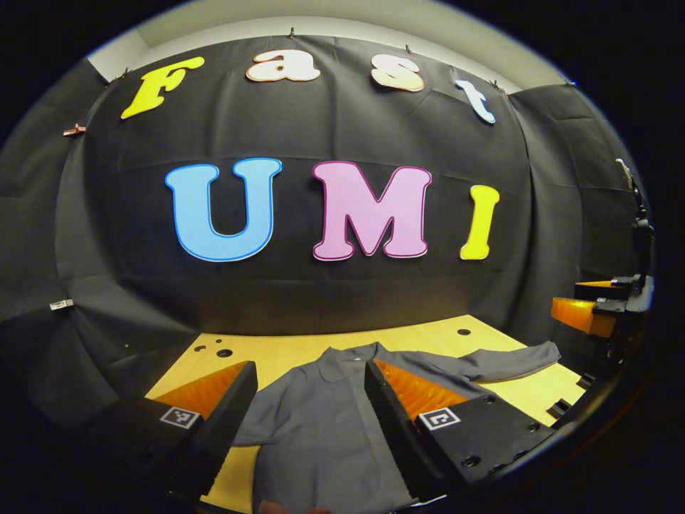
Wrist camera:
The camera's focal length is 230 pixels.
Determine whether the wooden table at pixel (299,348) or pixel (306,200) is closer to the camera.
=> Pixel (306,200).
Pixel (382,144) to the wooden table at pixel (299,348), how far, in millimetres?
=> 261 mm.
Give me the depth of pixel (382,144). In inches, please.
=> 7.8 in.
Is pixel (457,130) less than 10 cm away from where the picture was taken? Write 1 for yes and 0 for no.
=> 0
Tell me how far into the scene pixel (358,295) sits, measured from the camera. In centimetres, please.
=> 24.9 cm.
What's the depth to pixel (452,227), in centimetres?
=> 24.9 cm.
